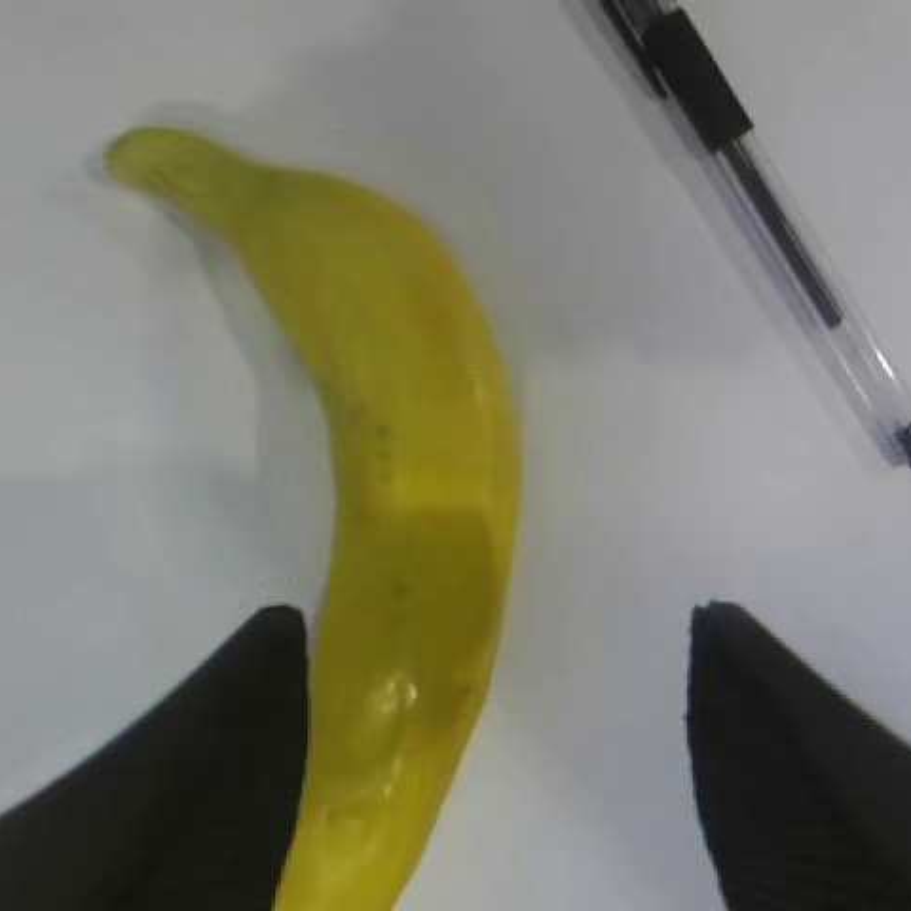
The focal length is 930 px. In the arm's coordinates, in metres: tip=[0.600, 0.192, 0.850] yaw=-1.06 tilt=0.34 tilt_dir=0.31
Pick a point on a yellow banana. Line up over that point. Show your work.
Yellow banana: pixel (374, 304)
Spot straight below the gripper: (480, 596)
Gap right in the image ≈ -0.019 m
Gap up in the image ≈ 0.051 m
Image right, in the arm's axes = (cos(yaw), sin(yaw)) = (cos(-1.06), sin(-1.06)) = (0.489, -0.872)
Image up, in the arm's axes = (-sin(yaw), cos(yaw)) = (0.872, 0.489)
Move = gap right * image right + gap up * image up = -0.019 * (0.489, -0.872) + 0.051 * (0.872, 0.489) = (0.035, 0.042) m
New position = tip + move = (0.600, 0.192) + (0.035, 0.042) = (0.635, 0.234) m
Length of the move = sqrt(0.035^2 + 0.042^2) = 0.055 m
Lined up already (within 0.02 m)? 0.055 >= 0.02, so no
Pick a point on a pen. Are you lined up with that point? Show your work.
Pen: pixel (661, 37)
Spot straight below the gripper: (480, 596)
Gap right in the image ≈ 0.040 m
Gap up in the image ≈ 0.110 m
Image right, in the arm's axes = (cos(yaw), sin(yaw)) = (cos(-1.06), sin(-1.06)) = (0.489, -0.872)
Image up, in the arm's axes = (-sin(yaw), cos(yaw)) = (0.872, 0.489)
Move = gap right * image right + gap up * image up = 0.040 * (0.489, -0.872) + 0.110 * (0.872, 0.489) = (0.115, 0.019) m
New position = tip + move = (0.600, 0.192) + (0.115, 0.019) = (0.715, 0.211) m
Length of the move = sqrt(0.115^2 + 0.019^2) = 0.117 m
Lined up (within 0.02 m)? 0.117 >= 0.02, so no
